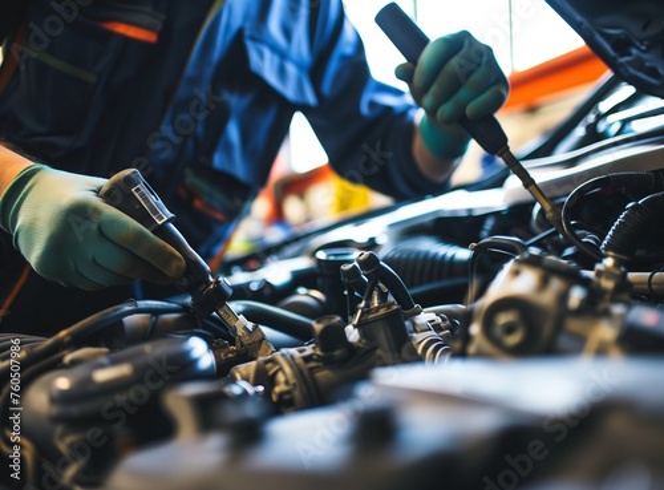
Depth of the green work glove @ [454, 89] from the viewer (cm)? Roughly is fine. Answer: The camera sees the green work glove @ [454, 89] at a depth of 95 centimetres.
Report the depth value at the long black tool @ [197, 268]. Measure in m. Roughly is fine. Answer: The depth of the long black tool @ [197, 268] is 0.72 metres.
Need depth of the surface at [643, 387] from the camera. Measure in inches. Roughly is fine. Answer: The surface at [643, 387] appears at a camera distance of 18 inches.
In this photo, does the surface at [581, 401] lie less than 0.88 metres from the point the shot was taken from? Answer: Yes
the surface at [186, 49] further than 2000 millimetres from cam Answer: No
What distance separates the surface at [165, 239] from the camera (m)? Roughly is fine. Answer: Looking through the camera, the surface at [165, 239] is about 0.75 metres away.
